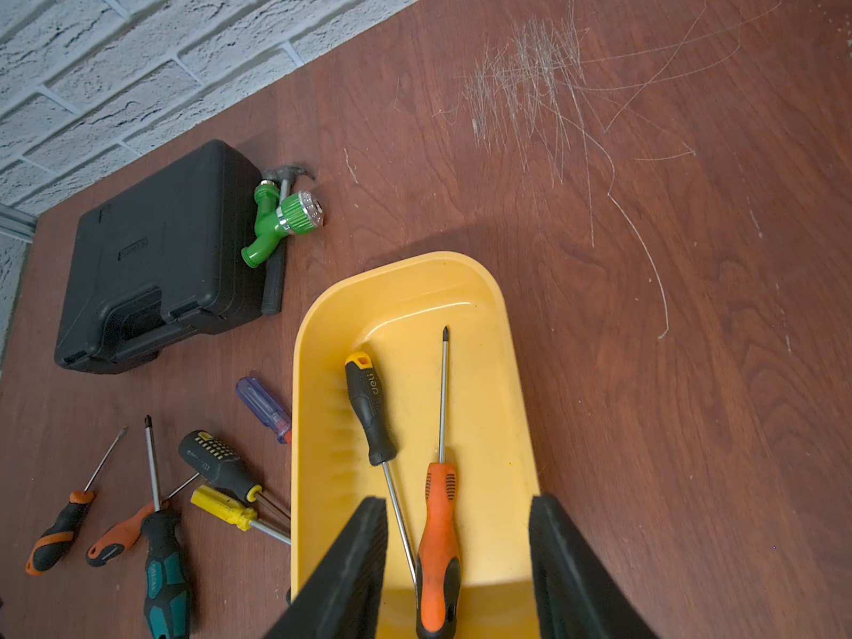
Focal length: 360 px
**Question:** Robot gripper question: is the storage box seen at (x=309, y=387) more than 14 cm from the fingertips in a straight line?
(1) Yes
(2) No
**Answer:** 1

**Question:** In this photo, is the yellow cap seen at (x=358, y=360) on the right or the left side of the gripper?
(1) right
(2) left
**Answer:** 2

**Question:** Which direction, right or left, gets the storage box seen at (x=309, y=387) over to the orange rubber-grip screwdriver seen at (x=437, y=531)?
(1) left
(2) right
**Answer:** 2

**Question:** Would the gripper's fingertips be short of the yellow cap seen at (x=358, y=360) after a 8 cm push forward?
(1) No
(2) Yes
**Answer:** 2

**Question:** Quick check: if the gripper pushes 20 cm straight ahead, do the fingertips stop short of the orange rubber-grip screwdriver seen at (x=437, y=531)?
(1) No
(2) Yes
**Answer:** 1

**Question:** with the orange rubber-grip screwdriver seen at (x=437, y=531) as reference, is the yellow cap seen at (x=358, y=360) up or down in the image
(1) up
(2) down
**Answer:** 1

